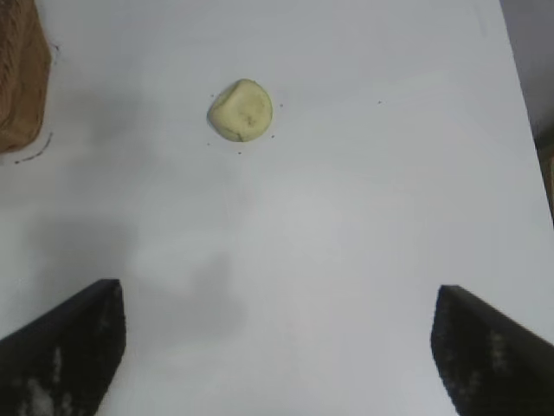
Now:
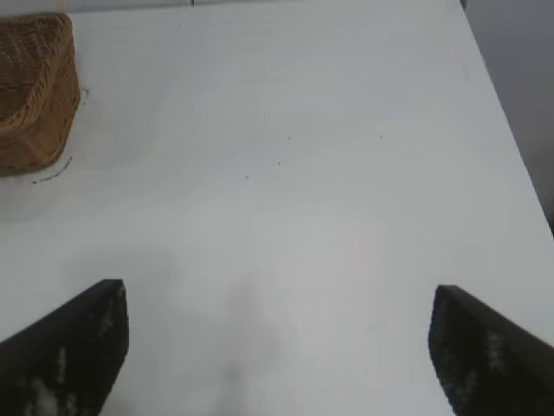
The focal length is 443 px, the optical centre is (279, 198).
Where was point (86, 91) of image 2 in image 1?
[56, 48]
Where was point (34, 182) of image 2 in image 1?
[16, 162]
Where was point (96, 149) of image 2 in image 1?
[77, 122]
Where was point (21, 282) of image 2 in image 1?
[21, 278]
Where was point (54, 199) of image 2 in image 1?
[40, 184]
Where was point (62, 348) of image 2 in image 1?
on the gripper
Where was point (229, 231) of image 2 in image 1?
[224, 222]
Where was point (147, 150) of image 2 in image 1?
[132, 124]
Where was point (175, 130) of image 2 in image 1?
[159, 98]
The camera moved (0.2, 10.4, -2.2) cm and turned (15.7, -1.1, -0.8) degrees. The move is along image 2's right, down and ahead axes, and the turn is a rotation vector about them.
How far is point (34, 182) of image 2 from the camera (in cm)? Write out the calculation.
Same point in image 1: (16, 162)
Lens distortion: small
With the camera's turn undone = (16, 162) rotated by (-15.7, 1.1, 0.8) degrees = (23, 281)
Disparity in y = 281 − 182 = 99 px
Pixels from centre = 281 − 198 = 83 px
Depth = (focal length × move down − pixels from centre × move ahead) ÷ disparity = (443 × 10.4 − 83 × (-2.2)) ÷ 99 = (4607.2 − (-182.6)) ÷ 99 = 4789.8 ÷ 99 = 48.4 cm
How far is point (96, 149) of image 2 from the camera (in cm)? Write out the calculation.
Same point in image 1: (77, 122)
Lens distortion: small
With the camera's turn undone = (77, 122) rotated by (-15.7, 1.1, 0.8) degrees = (89, 242)
Disparity in y = 242 − 149 = 93 px
Pixels from centre = 242 − 198 = 44 px
Depth = (focal length × move down − pixels from centre × move ahead) ÷ disparity = (443 × 10.4 − 44 × (-2.2)) ÷ 93 = (4607.2 − (-96.8)) ÷ 93 = 4704 ÷ 93 = 50.6 cm
